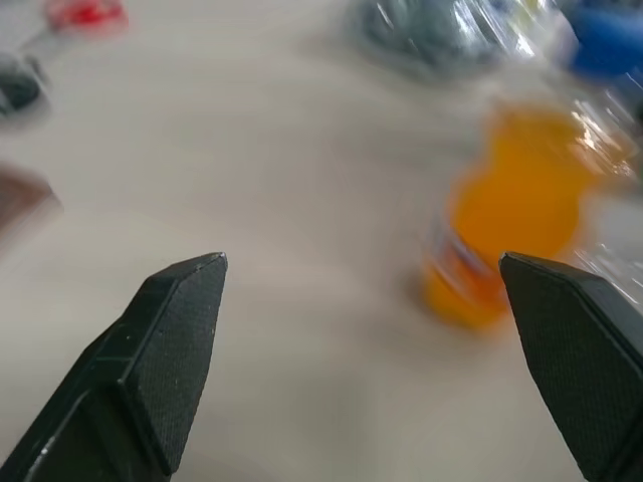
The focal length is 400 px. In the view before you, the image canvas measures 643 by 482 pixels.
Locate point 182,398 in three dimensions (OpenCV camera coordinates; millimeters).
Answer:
(-25, 28, 72)

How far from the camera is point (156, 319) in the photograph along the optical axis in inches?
2.56

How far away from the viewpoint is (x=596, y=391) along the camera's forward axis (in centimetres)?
6.5

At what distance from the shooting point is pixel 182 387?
0.236 ft

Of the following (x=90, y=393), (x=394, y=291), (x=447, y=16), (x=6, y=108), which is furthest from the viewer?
(x=447, y=16)

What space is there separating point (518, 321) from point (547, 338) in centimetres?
1.2

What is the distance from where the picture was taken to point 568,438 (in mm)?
72

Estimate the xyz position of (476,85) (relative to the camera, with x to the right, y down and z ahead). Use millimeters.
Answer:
(149, -152, 379)

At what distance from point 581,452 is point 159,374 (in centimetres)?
7.3

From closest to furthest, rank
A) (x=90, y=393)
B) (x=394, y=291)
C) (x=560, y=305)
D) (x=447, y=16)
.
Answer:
(x=90, y=393)
(x=560, y=305)
(x=394, y=291)
(x=447, y=16)

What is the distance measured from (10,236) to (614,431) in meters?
0.262

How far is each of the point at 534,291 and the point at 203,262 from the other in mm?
73

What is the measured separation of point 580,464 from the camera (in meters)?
0.068

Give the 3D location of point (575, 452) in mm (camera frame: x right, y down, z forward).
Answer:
(45, 37, 70)

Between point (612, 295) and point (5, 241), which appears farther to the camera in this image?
point (5, 241)

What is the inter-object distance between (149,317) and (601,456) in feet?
0.254

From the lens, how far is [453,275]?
17.2cm

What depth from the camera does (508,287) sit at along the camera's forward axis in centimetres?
9.7

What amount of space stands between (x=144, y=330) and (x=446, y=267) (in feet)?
0.456

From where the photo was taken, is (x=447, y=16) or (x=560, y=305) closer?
(x=560, y=305)

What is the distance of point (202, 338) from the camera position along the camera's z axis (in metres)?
0.083

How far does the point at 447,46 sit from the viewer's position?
1.304 ft

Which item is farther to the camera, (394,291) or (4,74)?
(4,74)
